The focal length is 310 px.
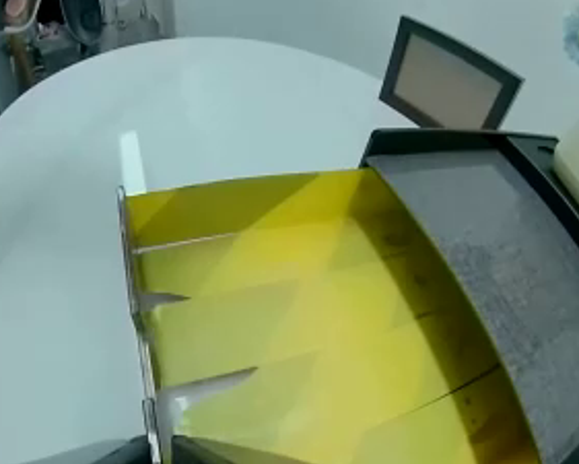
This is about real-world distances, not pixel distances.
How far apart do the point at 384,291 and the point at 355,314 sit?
0.024 metres

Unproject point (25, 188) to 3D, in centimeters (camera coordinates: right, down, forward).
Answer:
(-22.7, -5.0, 21.3)

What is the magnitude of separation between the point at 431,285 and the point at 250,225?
11.8 cm

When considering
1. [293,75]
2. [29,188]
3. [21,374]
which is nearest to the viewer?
[21,374]

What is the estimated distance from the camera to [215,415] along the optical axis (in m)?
0.130

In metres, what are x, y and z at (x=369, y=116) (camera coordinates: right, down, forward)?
(0.100, -0.137, 0.395)

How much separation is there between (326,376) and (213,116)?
0.283 meters

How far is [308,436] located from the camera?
138 millimetres

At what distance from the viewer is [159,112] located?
0.324 metres

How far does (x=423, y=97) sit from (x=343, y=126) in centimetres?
11.5

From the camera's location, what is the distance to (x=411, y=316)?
18.5cm

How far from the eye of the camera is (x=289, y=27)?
0.805 m

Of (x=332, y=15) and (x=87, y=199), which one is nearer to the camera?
(x=87, y=199)

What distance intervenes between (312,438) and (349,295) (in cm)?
7.8

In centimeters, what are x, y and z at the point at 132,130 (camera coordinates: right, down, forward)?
(-15.2, -11.0, 29.3)

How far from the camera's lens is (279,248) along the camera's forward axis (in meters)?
0.190

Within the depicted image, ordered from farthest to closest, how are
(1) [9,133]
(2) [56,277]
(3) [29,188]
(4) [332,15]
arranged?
(4) [332,15], (1) [9,133], (3) [29,188], (2) [56,277]

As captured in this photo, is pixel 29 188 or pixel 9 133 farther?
pixel 9 133

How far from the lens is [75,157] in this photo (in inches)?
9.88

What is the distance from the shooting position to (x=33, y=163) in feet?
0.779

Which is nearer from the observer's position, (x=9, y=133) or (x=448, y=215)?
(x=448, y=215)

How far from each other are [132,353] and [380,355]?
137 millimetres

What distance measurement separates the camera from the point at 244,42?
524mm
